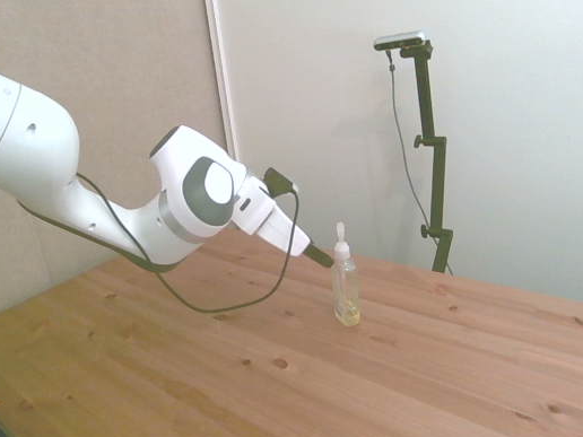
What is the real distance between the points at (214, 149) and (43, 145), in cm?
26.8
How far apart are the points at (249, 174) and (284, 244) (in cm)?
12.2
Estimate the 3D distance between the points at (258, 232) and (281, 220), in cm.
3.9
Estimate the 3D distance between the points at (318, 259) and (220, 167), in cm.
24.9
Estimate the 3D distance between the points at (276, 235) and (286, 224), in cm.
2.2
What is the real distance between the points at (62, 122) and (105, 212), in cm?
16.7
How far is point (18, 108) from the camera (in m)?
0.432
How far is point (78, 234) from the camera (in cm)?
56.7
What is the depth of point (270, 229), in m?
0.652
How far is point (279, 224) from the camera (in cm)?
65.2
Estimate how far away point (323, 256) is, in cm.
75.0
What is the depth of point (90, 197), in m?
0.584
